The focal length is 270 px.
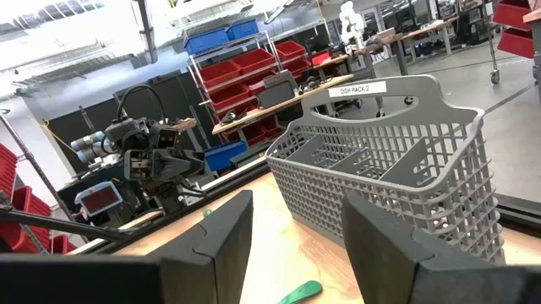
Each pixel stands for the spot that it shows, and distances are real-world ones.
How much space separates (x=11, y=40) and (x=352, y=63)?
416.1 centimetres

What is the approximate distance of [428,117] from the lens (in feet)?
0.90

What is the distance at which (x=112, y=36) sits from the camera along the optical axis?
376.5 cm

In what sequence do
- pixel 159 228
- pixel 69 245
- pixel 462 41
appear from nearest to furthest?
1. pixel 159 228
2. pixel 69 245
3. pixel 462 41

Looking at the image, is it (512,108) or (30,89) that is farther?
(30,89)

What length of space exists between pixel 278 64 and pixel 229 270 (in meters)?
3.92

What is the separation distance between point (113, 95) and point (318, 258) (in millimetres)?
4810

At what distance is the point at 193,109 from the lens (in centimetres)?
388.6

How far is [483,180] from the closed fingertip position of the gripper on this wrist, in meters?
0.21

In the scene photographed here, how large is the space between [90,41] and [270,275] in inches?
174.21

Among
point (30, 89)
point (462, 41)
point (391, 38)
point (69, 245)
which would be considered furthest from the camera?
point (462, 41)

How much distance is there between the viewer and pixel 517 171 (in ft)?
5.52

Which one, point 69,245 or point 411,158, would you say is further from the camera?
point 69,245

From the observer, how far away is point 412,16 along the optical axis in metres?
4.84

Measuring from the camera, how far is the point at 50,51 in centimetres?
347.9

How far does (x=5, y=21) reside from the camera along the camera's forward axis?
2.92m

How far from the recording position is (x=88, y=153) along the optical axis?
2.39m

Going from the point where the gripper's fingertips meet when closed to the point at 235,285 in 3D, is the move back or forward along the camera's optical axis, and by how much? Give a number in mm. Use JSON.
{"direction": "back", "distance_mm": 33}

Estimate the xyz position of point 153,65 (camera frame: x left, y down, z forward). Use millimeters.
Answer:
(1963, -1449, 4500)

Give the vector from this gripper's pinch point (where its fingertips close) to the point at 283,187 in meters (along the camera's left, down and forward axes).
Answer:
(-0.010, 0.041, 0.368)

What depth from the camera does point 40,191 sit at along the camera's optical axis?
127.53 inches

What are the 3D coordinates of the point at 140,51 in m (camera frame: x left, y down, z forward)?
(2.082, -1.603, 4.303)

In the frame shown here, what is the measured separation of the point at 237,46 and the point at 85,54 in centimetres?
215.1

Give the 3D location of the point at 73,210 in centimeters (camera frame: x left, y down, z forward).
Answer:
(169.4, 49.2, 230.4)

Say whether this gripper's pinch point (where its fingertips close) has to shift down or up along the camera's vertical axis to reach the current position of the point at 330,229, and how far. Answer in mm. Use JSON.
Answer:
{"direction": "down", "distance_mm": 90}

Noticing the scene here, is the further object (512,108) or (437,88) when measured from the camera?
(512,108)

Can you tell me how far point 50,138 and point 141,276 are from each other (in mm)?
5197
